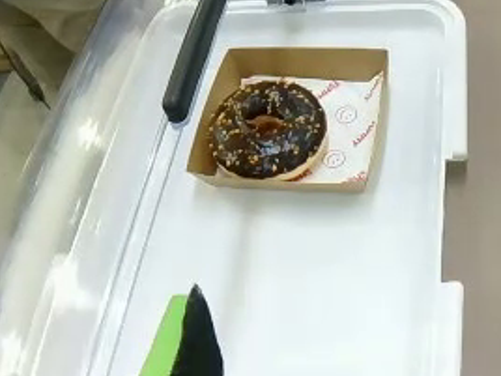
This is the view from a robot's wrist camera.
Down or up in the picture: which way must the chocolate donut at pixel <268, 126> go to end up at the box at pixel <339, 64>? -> Up
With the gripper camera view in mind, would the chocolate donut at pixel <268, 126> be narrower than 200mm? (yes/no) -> Yes
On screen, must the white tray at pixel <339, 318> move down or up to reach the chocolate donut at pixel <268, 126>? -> Up
